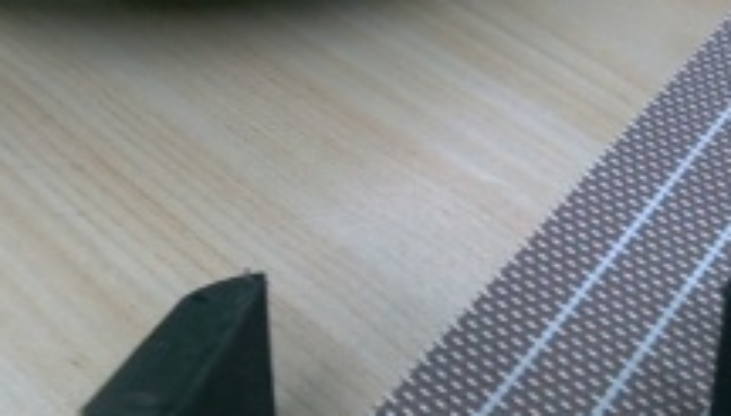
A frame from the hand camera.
Q: Depth estimate for the spot at pixel (8, 197), please. Tell me briefly.
A: 13.3 cm.
Q: Depth check: is the spot at pixel (424, 255) in front of the spot at pixel (160, 397) from the camera's point of view?
A: No
Q: Say whether the spot at pixel (252, 140) is located less than 11 cm from the camera that shot this.
A: No
